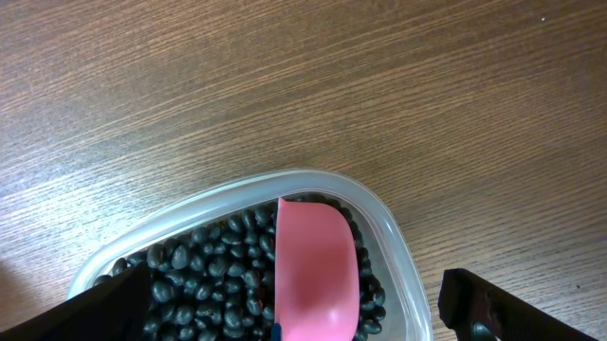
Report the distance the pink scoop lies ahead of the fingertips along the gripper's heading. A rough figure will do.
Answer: 30 millimeters
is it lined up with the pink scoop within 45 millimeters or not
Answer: yes
